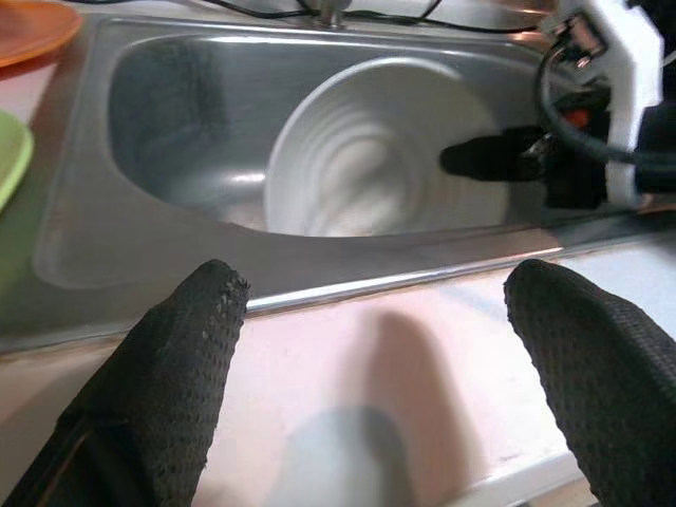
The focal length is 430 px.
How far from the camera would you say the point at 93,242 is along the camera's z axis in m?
0.138

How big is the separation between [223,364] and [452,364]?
2.95 inches

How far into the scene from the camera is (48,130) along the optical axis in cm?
20.6

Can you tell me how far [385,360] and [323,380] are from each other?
2.1 centimetres

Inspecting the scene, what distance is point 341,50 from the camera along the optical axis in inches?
19.39

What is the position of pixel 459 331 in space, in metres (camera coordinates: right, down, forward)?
(0.040, 0.026, 0.141)

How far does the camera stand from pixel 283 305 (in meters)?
0.131

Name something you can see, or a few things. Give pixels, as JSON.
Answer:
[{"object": "bowl", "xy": [370, 158]}]

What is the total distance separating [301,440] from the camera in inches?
4.13

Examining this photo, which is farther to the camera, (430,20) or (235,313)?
(430,20)

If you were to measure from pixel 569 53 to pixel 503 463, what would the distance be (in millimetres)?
185

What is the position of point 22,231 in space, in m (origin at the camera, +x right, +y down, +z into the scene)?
(-0.106, -0.007, 0.137)

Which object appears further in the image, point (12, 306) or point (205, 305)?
point (12, 306)

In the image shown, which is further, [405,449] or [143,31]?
[143,31]

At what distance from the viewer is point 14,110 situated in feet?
0.730

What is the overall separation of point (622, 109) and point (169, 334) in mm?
214

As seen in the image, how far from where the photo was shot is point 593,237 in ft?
0.658

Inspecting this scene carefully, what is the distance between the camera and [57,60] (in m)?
0.286
